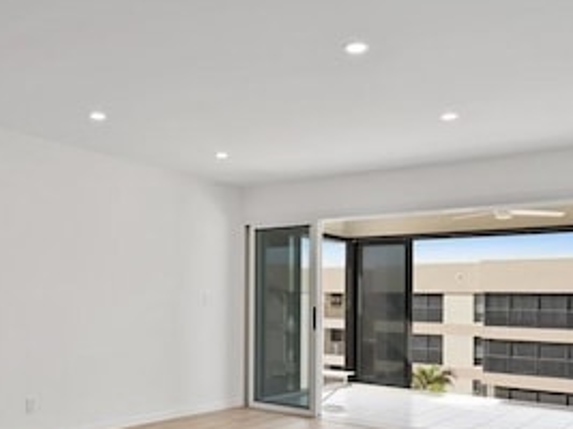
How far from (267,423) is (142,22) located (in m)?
4.15

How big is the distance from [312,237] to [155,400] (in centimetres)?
243

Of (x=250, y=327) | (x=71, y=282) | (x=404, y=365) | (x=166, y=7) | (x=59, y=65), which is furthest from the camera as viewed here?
(x=404, y=365)

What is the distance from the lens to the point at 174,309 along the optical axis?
6127 mm

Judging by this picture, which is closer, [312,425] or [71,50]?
[71,50]

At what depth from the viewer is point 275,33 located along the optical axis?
3140mm

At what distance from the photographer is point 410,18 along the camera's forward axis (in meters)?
2.98

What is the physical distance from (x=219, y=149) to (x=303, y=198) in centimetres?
152

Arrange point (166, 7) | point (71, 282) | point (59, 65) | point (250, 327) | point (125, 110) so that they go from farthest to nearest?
point (250, 327)
point (71, 282)
point (125, 110)
point (59, 65)
point (166, 7)

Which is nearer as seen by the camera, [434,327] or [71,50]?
[71,50]

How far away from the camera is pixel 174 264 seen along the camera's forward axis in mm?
6202

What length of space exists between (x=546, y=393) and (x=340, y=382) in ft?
10.8

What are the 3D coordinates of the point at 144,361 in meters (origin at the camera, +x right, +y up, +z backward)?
(-1.42, -1.48, -5.72)

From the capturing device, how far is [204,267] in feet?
21.6

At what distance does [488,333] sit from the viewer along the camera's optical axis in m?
9.82

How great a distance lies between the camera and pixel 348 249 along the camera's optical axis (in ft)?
29.6

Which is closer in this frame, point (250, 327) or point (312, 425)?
point (312, 425)

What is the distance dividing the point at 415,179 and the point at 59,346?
3633 mm

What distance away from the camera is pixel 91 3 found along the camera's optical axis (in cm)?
286

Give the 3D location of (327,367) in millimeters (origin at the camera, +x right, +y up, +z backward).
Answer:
(623, -2424, -9040)

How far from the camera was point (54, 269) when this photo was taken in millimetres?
5013

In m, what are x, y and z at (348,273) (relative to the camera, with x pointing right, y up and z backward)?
(0.93, -0.94, -9.03)

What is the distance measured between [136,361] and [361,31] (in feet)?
12.8
